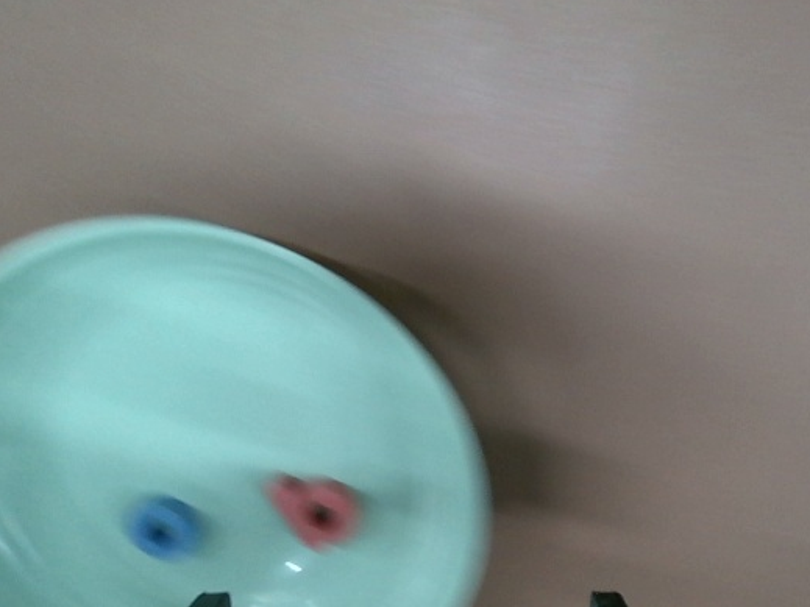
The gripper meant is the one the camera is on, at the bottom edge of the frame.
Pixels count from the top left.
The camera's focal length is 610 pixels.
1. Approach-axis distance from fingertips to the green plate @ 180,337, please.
Roughly 50 millimetres.
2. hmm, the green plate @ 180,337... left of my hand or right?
Left.
